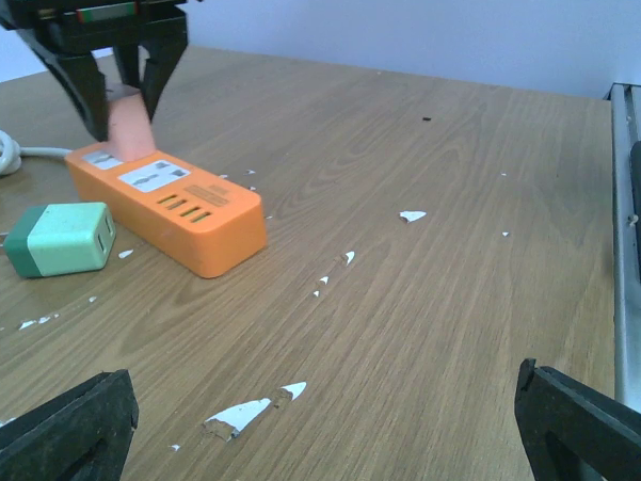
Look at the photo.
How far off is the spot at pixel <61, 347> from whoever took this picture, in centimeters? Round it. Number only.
19
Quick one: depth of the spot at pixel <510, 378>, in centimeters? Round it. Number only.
18
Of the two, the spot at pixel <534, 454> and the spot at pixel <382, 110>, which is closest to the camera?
spot at pixel <534, 454>
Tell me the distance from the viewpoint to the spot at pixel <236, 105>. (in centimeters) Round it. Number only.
46
